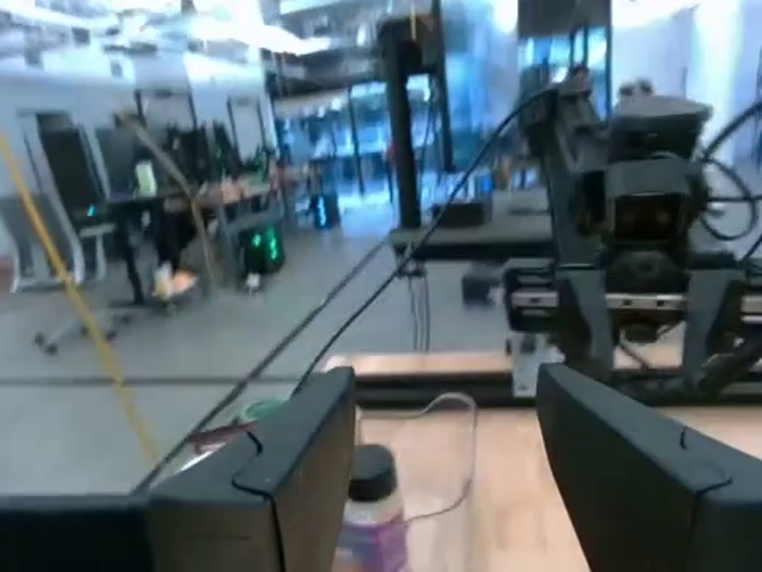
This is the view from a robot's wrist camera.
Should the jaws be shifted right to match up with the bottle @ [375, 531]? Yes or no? no
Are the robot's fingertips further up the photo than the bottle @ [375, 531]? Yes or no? yes
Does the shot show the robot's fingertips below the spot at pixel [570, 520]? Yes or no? no
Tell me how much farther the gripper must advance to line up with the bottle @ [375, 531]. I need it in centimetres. 20.2 cm
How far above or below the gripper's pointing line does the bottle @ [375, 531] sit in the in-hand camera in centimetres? down by 24.3 cm
